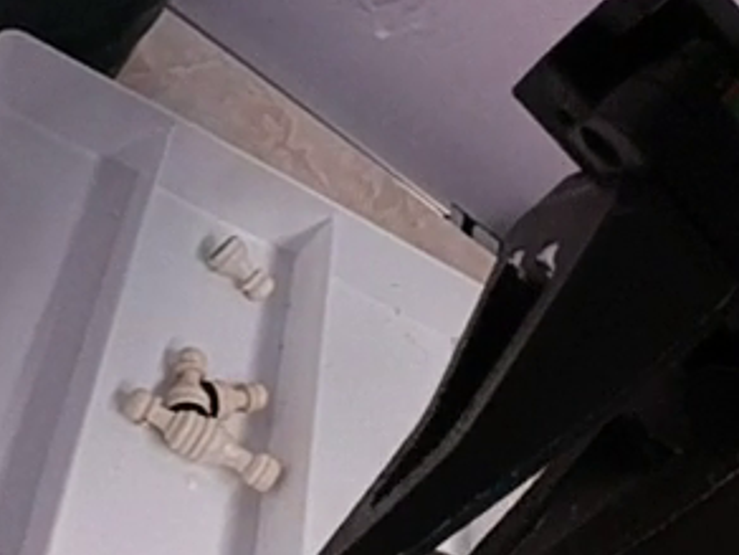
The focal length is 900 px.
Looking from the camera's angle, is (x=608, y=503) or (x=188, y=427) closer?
(x=608, y=503)

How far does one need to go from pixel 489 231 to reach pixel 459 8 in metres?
0.160

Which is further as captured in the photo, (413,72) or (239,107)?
(413,72)

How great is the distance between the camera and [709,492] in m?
0.117

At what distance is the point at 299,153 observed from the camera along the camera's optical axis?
1.510 feet

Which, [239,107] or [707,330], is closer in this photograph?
[707,330]

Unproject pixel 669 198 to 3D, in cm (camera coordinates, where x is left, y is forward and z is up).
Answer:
(-4.0, 11.4, 1.0)

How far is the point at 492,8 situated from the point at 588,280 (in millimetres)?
434

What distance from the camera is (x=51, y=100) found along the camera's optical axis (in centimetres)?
34.1

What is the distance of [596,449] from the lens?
13.5cm

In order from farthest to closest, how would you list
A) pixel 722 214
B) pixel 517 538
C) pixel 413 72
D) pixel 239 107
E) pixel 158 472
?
pixel 413 72, pixel 239 107, pixel 158 472, pixel 517 538, pixel 722 214

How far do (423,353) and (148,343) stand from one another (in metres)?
0.145

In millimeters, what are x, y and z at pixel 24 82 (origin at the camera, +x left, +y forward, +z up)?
(138, 333, 78)

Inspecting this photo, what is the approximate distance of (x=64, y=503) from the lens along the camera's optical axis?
255 mm

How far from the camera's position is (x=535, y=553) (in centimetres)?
12.8

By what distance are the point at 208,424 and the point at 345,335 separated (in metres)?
0.098

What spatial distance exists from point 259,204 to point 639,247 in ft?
0.924

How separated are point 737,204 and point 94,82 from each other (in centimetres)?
28.5

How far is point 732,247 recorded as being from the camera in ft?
0.365

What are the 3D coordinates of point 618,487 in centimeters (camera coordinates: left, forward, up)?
(-3.7, 12.7, -3.1)

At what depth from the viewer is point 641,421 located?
0.430 ft

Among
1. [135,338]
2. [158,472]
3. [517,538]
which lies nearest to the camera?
[517,538]

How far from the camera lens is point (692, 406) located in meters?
0.126
